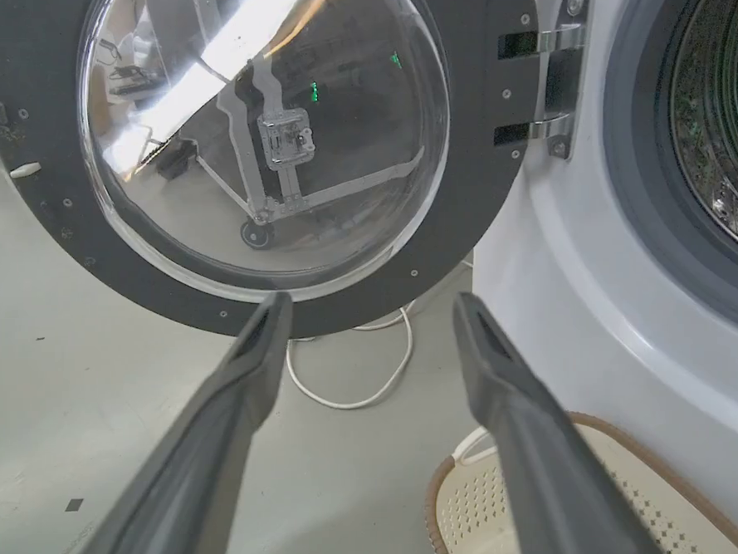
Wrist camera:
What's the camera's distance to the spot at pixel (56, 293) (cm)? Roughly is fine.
It's about 111 centimeters away.

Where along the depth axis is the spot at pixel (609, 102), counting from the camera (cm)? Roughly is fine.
Somewhere near 35 centimeters.

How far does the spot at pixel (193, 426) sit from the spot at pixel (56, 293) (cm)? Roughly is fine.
Around 134 centimeters, point to point.

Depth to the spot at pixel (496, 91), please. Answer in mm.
That's 353 millimeters.

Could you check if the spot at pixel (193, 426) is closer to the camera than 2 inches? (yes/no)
no

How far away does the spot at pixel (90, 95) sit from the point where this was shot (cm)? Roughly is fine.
Roughly 30 centimeters.

